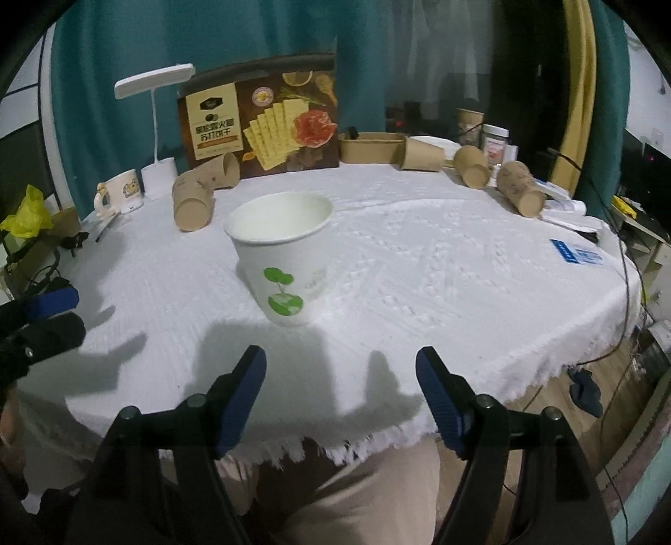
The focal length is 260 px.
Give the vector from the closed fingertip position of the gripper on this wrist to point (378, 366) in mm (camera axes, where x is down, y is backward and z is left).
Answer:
(22, -40, -26)

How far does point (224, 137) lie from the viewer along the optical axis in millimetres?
439

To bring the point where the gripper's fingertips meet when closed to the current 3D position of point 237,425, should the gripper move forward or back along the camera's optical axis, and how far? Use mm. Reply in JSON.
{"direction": "back", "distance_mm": 52}

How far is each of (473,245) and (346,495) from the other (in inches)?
14.01

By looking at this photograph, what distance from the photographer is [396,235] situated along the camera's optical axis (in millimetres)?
295

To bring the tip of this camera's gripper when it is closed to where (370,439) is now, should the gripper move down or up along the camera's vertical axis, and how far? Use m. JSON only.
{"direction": "down", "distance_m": 0.065}

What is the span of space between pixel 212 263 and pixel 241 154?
0.327m

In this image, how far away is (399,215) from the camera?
0.336m

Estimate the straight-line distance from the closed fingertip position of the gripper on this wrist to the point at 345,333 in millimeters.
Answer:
63

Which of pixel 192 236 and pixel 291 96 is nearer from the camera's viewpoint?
pixel 192 236

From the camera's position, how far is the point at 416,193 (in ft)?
1.296

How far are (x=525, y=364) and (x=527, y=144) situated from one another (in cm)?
111.2

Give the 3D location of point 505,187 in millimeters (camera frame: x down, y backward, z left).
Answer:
(-161, -354, -286)

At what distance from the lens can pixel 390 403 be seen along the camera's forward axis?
14.9 centimetres

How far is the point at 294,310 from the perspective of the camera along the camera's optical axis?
184mm

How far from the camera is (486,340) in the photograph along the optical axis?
177mm

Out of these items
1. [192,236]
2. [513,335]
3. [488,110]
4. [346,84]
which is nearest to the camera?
[513,335]

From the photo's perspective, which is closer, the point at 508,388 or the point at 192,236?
the point at 508,388

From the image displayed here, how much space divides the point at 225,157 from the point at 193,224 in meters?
0.194

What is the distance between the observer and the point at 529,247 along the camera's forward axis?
0.271 metres

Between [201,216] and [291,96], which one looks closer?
[201,216]

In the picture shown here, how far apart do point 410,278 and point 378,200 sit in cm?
18.3

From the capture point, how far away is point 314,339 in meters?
0.188

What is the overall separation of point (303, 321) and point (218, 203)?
0.325 meters

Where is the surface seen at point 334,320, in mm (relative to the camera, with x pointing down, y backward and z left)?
(31, -203, 4)

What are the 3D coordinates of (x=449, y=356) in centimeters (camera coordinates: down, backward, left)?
(5.5, -17.0, -8.0)

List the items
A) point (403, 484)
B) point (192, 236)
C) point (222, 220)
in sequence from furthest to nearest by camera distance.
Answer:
point (222, 220) > point (192, 236) > point (403, 484)
